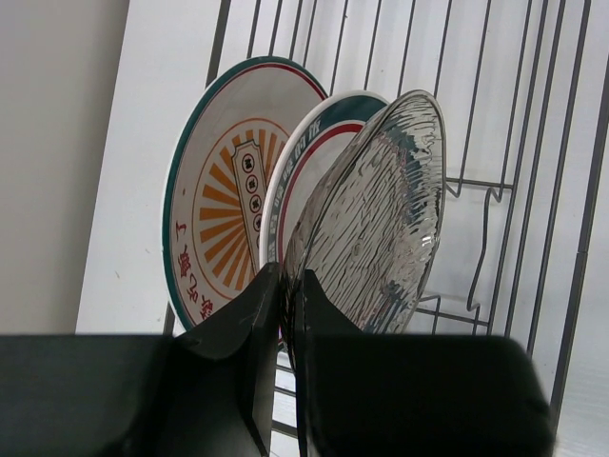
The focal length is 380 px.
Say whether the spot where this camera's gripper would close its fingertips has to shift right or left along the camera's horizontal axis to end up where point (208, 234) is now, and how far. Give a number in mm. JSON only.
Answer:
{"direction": "left", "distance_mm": 50}

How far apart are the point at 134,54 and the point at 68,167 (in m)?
0.151

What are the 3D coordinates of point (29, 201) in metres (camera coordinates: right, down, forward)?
(-0.290, -0.032, 0.389)

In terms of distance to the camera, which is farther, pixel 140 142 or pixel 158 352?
pixel 140 142

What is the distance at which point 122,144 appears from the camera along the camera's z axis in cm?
43.0

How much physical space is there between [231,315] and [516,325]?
29.1 cm

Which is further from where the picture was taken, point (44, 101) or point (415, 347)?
point (44, 101)

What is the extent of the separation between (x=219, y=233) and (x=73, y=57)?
1.117ft

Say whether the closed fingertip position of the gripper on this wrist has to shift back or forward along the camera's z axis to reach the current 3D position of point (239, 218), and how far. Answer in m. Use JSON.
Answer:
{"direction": "forward", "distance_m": 0.090}

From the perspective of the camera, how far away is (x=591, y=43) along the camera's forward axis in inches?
11.84

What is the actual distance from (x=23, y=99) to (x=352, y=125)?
34.4 centimetres

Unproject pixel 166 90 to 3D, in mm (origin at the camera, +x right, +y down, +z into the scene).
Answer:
(-154, -158, 416)

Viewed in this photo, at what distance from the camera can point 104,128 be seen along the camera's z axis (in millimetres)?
447

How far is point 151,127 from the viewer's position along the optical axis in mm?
419

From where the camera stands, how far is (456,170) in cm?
32.3

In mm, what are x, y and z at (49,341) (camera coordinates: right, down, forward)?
(-23, 10, 34)

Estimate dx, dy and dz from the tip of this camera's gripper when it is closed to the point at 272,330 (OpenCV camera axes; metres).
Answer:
(-0.002, 0.010, -0.050)

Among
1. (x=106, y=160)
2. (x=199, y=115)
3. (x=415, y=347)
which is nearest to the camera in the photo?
(x=415, y=347)

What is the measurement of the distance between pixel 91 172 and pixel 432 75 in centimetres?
39.4

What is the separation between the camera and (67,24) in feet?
1.317

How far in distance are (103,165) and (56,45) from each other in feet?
0.428

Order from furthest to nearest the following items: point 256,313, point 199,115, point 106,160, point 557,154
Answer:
1. point 106,160
2. point 557,154
3. point 199,115
4. point 256,313

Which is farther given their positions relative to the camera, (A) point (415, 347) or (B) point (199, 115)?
(B) point (199, 115)

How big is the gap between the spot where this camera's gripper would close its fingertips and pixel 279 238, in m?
0.059

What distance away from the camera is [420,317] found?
0.322 meters

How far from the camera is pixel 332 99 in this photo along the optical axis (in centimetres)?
21.0

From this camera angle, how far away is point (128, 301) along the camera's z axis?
0.414 metres
